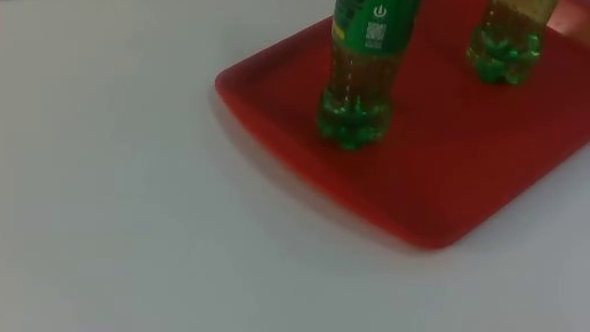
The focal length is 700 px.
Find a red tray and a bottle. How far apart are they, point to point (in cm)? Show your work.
Red tray: pixel (469, 143), depth ~ 58.6 cm
Bottle: pixel (377, 0), depth ~ 46.7 cm
Gap across the image ~ 12.7 cm
Depth gap = 58.6 - 46.7 = 11.9 cm
Straight-line distance = sqrt(gap across the image**2 + depth gap**2) = sqrt(12.7**2 + 11.9**2) = 17.4 cm
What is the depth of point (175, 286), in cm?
48.8
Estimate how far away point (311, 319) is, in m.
0.47
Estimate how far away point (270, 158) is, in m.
0.57
